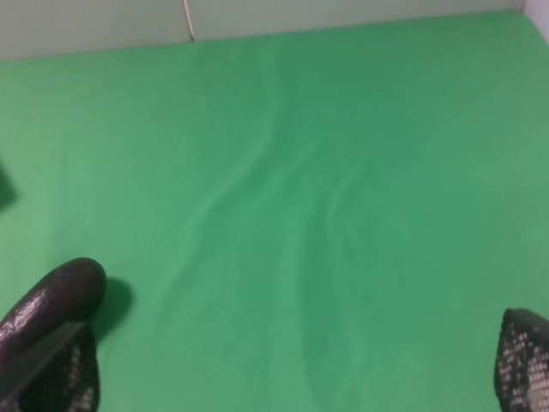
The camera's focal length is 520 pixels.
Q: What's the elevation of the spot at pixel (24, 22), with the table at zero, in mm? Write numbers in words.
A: forty-six millimetres
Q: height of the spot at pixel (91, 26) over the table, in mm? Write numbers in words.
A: thirty-three millimetres
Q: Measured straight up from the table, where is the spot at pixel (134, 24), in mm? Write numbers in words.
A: thirty-one millimetres
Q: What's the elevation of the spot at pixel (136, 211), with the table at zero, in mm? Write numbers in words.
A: zero millimetres
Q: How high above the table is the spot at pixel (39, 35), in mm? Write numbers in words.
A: twenty-eight millimetres
